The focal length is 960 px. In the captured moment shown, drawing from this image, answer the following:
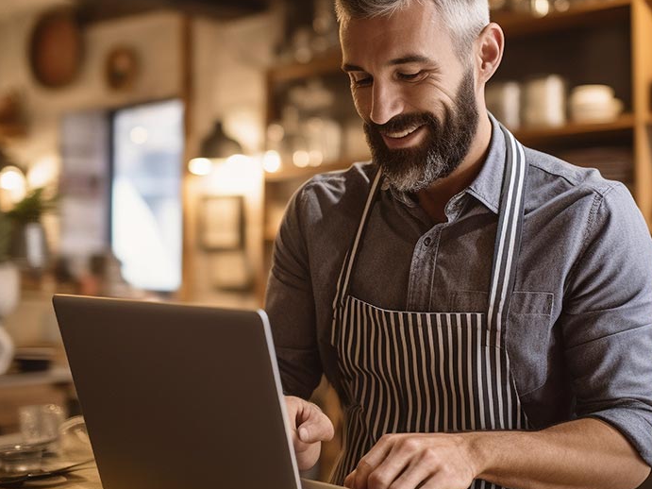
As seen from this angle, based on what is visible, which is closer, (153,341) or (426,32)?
(153,341)

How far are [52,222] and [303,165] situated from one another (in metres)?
2.07

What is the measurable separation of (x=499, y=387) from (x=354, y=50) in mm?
546

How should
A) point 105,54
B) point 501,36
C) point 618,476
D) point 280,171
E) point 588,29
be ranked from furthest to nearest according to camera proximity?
point 105,54 → point 280,171 → point 588,29 → point 501,36 → point 618,476

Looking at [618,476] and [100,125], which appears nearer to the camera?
[618,476]

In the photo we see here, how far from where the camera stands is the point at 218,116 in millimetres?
5614

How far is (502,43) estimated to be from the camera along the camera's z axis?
1576 mm

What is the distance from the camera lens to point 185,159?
5678 millimetres

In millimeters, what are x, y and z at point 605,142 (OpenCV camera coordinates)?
(1116, -409, 3832)

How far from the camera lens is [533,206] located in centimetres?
147

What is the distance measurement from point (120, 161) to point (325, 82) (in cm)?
173

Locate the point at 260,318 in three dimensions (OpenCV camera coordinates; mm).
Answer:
(-64, 73, 951)

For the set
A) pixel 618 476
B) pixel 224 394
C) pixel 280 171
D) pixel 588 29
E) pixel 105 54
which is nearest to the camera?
pixel 224 394

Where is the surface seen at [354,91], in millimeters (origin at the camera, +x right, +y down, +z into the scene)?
(44, -238, 1494)

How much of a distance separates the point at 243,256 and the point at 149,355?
434 cm

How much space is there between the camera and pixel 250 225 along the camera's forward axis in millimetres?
5407

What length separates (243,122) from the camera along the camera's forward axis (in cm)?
545

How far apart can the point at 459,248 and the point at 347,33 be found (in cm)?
37

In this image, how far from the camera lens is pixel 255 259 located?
5.35m

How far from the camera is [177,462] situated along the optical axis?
1.12 m

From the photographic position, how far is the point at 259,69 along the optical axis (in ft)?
17.9

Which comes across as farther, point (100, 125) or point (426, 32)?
point (100, 125)

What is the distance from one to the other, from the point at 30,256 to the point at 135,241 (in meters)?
2.27
